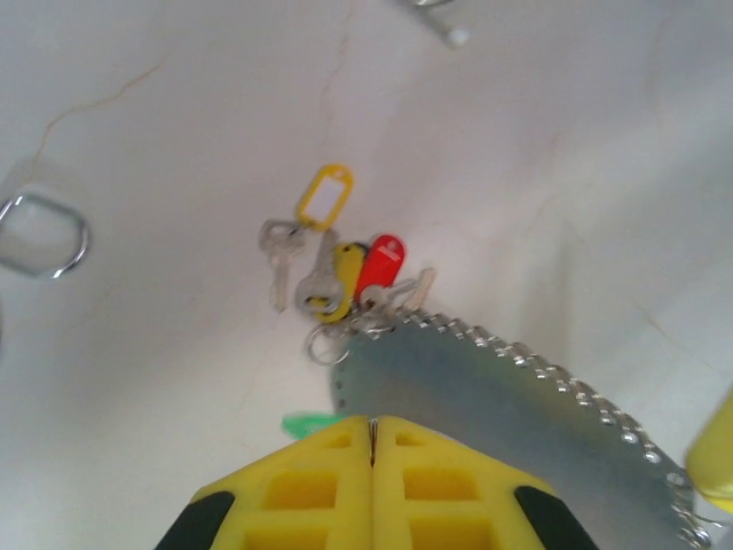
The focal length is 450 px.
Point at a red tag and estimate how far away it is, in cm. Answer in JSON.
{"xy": [385, 257], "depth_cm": 26.3}
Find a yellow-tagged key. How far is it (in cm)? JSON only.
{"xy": [324, 199], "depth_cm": 27.2}
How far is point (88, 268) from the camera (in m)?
0.233
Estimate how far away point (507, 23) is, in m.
0.352
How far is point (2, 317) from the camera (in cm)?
21.8
